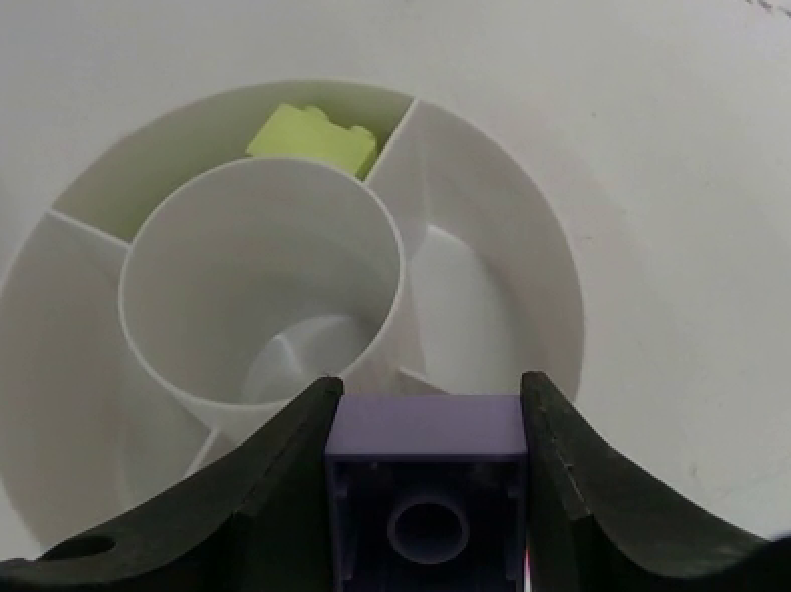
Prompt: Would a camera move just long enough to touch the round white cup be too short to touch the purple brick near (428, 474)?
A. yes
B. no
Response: B.

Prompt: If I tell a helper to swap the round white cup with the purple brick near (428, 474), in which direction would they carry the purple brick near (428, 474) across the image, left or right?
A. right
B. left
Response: B.

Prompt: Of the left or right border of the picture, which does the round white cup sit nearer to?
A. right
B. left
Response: B.

